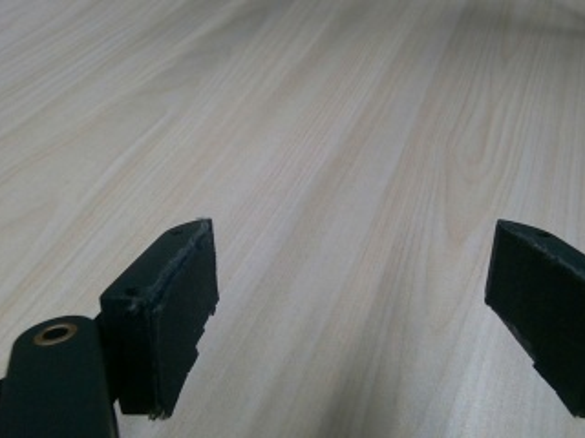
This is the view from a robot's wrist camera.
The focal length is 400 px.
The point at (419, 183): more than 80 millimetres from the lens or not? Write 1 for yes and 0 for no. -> 1
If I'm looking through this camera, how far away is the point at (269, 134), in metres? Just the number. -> 0.209
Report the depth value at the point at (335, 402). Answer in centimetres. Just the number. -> 13.2
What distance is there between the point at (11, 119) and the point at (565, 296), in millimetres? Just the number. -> 252
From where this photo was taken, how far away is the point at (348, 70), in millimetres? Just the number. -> 243
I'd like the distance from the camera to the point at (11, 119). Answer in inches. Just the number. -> 8.4
